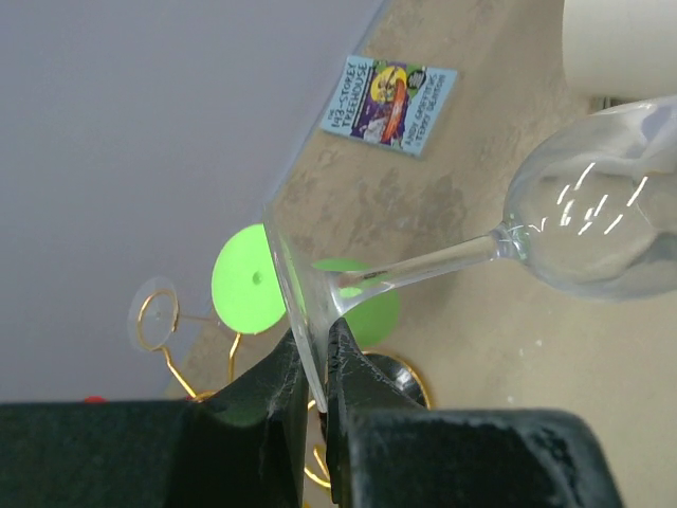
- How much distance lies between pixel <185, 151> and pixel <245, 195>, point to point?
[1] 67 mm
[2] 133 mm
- [2] 133 mm
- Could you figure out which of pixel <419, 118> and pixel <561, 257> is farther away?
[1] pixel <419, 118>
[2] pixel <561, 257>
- [1] pixel <419, 118>
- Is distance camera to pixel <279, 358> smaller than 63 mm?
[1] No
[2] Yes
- [1] No
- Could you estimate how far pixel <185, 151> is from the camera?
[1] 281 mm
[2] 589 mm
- [2] 589 mm
